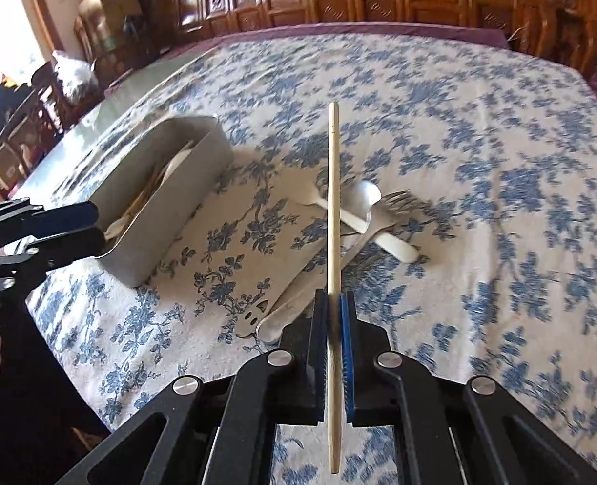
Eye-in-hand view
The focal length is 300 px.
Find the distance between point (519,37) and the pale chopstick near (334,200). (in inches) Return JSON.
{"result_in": 41.3}

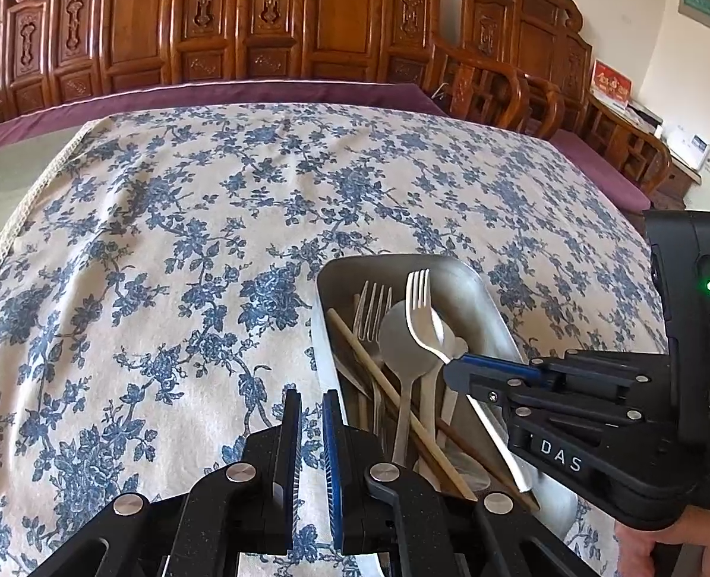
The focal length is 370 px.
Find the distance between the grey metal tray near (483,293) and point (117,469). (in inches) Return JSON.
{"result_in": 10.7}

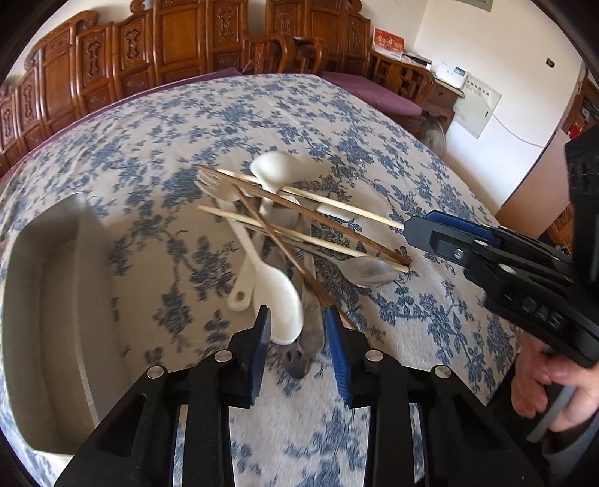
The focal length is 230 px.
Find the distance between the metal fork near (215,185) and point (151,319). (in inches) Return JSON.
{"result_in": 4.9}

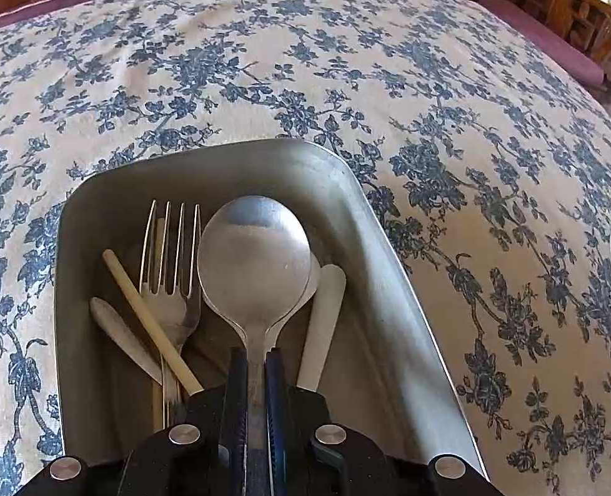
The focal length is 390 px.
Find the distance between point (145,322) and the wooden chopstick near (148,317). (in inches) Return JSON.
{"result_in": 0.1}

